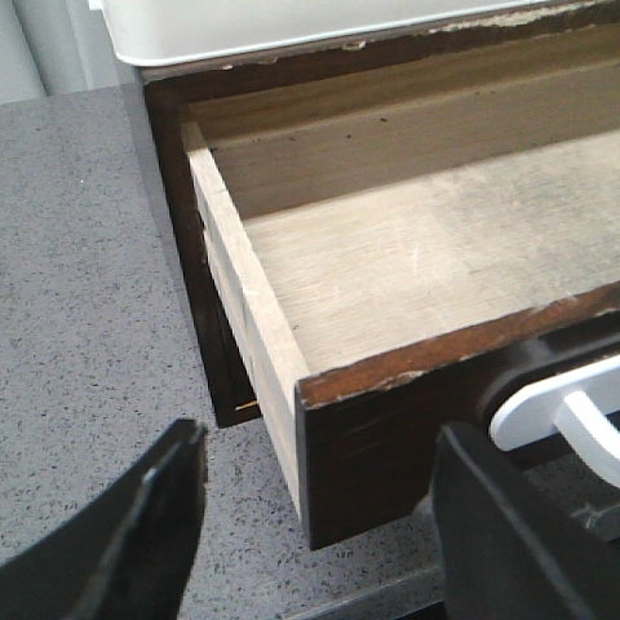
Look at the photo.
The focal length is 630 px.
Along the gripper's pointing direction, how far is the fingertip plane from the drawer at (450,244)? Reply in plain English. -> Along where the gripper points, the separation between its tips and the drawer at (450,244) is 19.5 cm.
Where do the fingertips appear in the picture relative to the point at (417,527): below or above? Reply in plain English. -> The fingertips appear above the point at (417,527) in the picture.
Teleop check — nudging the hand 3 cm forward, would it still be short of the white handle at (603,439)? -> Yes
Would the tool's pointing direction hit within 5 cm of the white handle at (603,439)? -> No
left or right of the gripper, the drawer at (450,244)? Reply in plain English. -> To line up with the drawer at (450,244), the gripper must shift right.
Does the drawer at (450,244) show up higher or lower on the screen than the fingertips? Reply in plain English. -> In the 2D image, the drawer at (450,244) appears higher than the fingertips.
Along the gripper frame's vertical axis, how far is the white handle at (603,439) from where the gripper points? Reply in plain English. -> The TCP, moving up or down in the gripper frame to center on the white handle at (603,439), needs to go 2.9 cm down.
